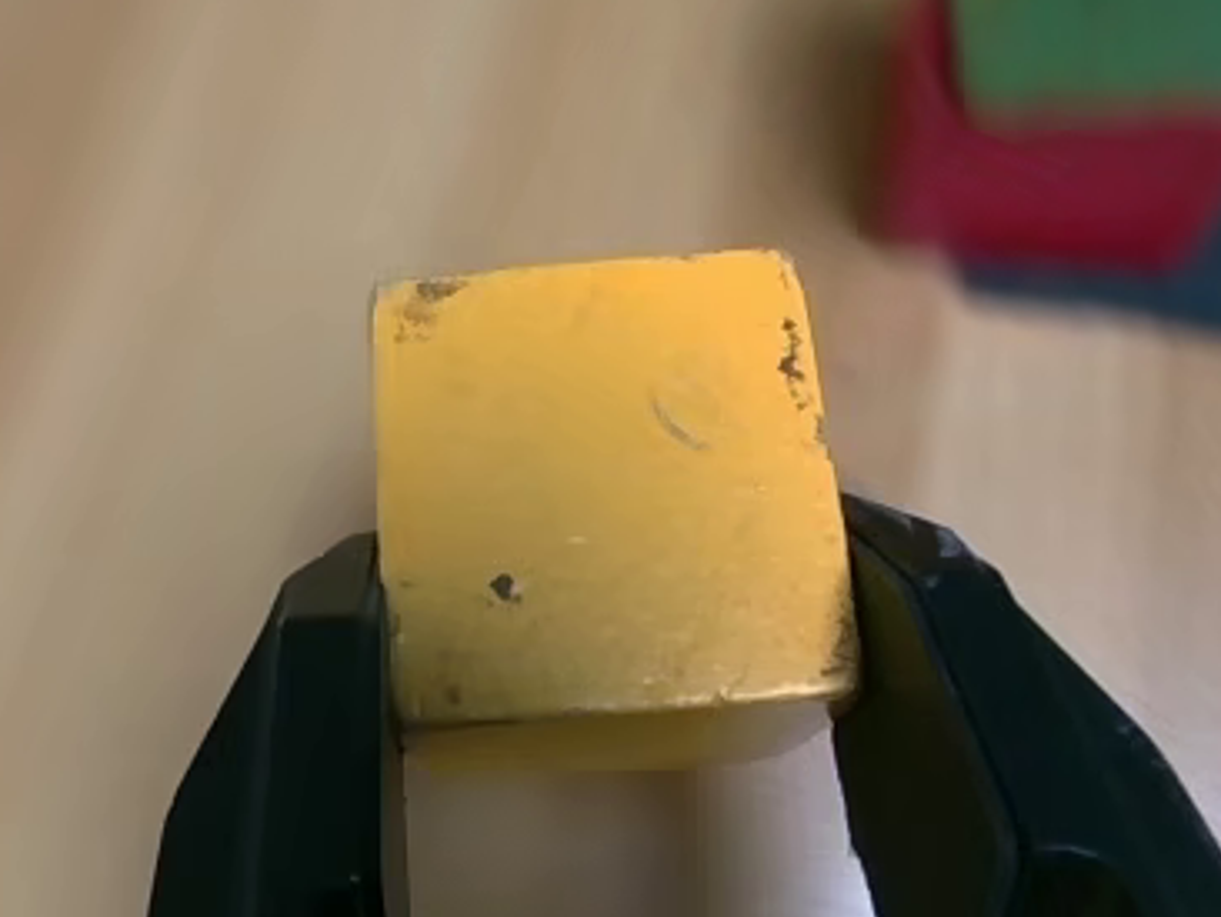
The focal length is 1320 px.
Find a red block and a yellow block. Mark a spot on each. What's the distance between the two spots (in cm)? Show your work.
Red block: pixel (1109, 195), depth ≈ 17.4 cm
Yellow block: pixel (612, 528), depth ≈ 11.6 cm
Offset in the image plane ≈ 8.6 cm
Depth offset = 17.4 − 11.6 = 5.8 cm
Distance = √(offset in the image plane² + depth offset²) = √(8.6² + 5.8²) = 10.4 cm
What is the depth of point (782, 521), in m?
0.115
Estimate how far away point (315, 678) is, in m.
0.101
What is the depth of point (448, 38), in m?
0.221
